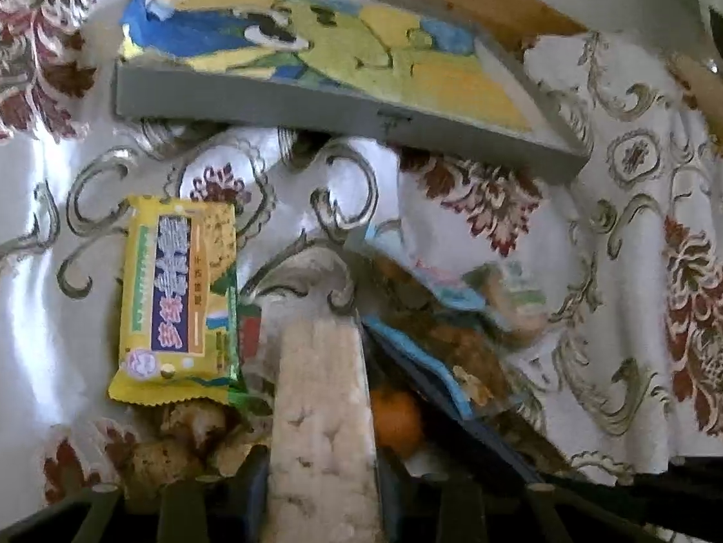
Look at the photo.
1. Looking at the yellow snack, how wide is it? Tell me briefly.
0.051 m
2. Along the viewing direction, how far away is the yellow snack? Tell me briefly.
0.194 m or so.
